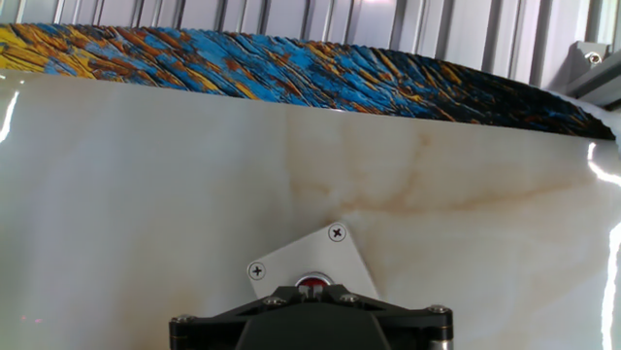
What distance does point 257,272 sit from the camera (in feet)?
0.978

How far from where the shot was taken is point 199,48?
40.5 centimetres

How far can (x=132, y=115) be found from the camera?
40.5 cm

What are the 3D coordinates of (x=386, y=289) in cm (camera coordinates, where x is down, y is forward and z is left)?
(9.1, 37.1, -6.1)

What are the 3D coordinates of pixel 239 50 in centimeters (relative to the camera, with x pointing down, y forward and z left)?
(-12.0, 40.1, 6.9)

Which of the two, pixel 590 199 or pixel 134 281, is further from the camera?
pixel 134 281

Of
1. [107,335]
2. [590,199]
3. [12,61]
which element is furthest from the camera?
[12,61]

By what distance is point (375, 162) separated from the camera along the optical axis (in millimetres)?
380

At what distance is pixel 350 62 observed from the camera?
0.388 meters

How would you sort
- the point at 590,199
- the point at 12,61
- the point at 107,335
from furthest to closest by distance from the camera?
1. the point at 12,61
2. the point at 107,335
3. the point at 590,199

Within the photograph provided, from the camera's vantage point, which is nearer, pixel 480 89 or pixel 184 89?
pixel 480 89

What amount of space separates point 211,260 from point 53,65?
0.785 feet

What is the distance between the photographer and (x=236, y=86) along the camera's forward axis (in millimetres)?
399

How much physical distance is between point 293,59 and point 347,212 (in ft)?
0.477

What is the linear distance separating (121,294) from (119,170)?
111 millimetres

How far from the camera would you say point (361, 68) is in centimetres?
38.7

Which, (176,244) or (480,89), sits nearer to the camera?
(480,89)

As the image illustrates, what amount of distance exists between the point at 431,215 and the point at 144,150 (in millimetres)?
263

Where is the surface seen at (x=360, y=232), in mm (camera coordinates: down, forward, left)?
(44, 377, -40)

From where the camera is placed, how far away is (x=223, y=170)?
39.3cm

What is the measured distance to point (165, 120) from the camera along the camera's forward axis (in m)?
0.402

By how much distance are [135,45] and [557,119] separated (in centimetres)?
37.4

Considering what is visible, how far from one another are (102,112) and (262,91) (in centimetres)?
15.1
